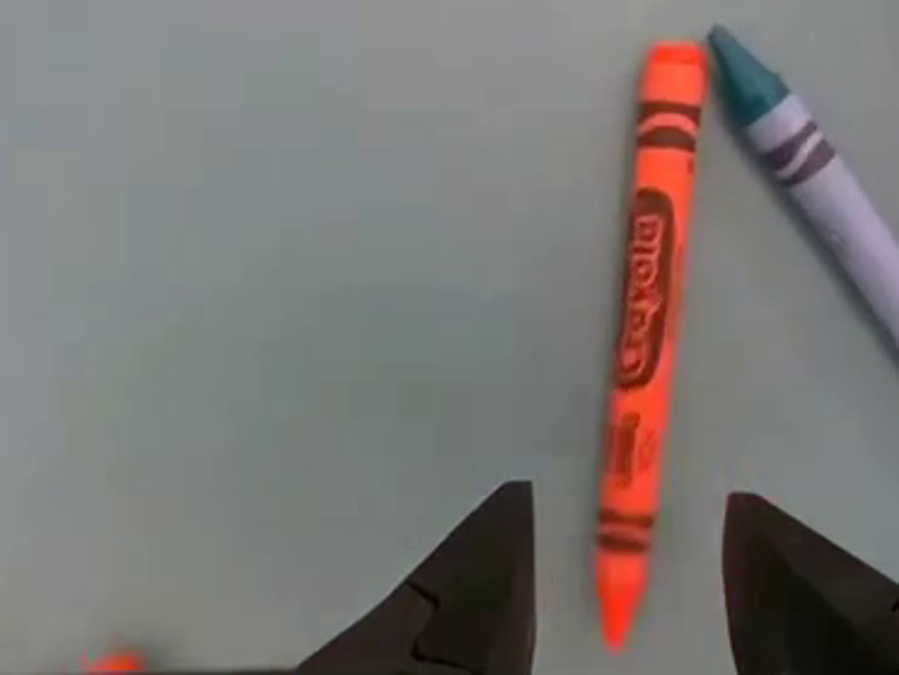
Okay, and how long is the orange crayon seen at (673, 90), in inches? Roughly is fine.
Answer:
At full length, the orange crayon seen at (673, 90) measures close to 4 in.
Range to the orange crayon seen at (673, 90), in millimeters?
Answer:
Measured from the camera, the orange crayon seen at (673, 90) is 116 mm away.
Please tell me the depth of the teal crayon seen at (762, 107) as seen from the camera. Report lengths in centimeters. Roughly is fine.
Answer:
The camera sees the teal crayon seen at (762, 107) at a depth of 12 cm.
